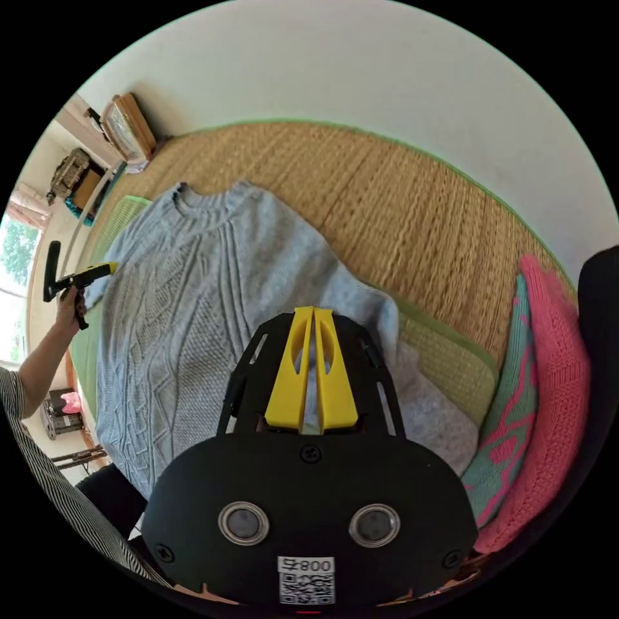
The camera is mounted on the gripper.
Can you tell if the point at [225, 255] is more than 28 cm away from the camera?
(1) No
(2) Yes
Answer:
1
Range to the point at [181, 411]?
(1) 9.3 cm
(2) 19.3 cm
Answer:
2
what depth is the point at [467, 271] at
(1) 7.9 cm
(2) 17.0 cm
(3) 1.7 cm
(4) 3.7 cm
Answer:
2
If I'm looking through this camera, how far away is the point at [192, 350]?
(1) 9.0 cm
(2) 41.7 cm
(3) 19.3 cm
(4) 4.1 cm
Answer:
3
